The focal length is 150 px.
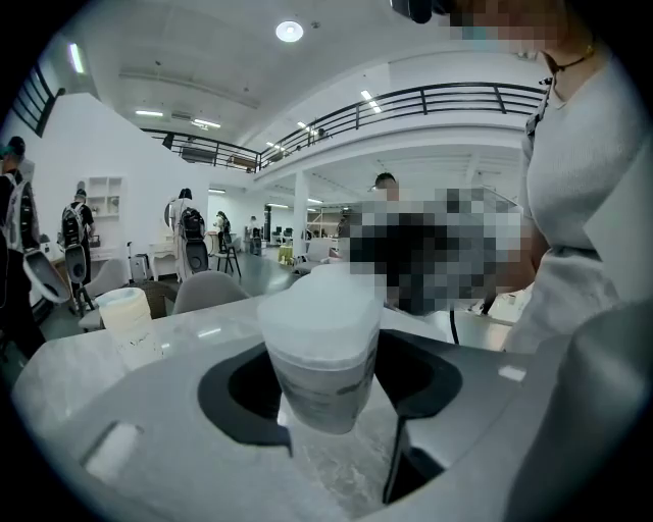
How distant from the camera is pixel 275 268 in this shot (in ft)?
13.078

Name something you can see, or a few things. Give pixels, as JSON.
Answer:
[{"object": "container", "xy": [321, 376]}]

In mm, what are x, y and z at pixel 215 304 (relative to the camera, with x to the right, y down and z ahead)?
(-553, 240, 630)

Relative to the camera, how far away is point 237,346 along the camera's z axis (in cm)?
32.5

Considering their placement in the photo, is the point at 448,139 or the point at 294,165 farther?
the point at 294,165

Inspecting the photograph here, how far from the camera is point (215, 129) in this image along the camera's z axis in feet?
15.892

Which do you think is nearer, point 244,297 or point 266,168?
point 244,297

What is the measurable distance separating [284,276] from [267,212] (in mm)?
3685

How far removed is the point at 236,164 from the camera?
4330 mm

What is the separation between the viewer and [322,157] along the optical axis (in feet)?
9.758

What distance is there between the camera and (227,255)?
2.750 meters

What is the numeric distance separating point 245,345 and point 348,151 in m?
3.217

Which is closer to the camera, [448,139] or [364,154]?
[448,139]

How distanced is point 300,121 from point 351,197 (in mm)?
4202

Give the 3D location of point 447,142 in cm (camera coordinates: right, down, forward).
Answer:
(172.2, -165.9, 161.5)

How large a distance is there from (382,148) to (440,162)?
4.510 ft

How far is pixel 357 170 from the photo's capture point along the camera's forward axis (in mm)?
3536

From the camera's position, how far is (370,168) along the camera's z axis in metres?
3.257
